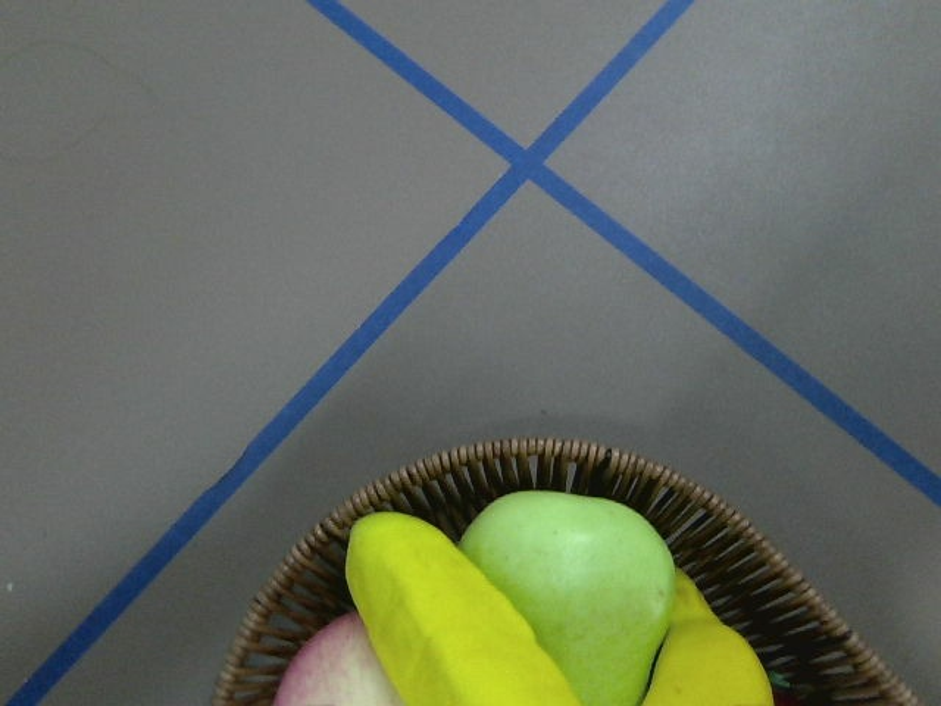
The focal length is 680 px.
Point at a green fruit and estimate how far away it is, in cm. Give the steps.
Location: (566, 581)
Edge pixels: (521, 491), (653, 661)
Size in pixels = √((653 − 521)² + (661 − 491)²) = 215 px
Physical size ≈ 6.8 cm
Depth = focal length × physical size / size in pixels = 680 × 6.8 / 215 = 21.5 cm
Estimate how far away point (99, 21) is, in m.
0.33
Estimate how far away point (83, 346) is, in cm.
30.6
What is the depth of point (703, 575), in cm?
26.7
